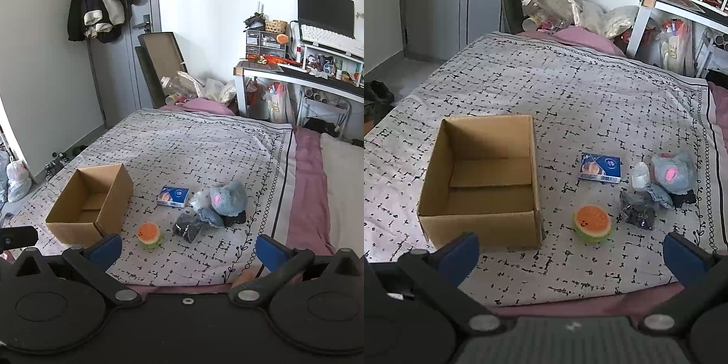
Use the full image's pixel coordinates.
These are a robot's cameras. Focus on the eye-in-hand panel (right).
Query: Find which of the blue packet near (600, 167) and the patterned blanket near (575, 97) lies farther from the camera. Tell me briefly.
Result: I think the patterned blanket.
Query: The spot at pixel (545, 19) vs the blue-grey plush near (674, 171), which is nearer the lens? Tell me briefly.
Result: The blue-grey plush near (674, 171) is closer to the camera.
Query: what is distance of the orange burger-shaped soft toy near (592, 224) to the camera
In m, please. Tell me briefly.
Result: The orange burger-shaped soft toy near (592, 224) sits about 0.406 m away.
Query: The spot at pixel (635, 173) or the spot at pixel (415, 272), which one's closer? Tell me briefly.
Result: Closer: the spot at pixel (415, 272)
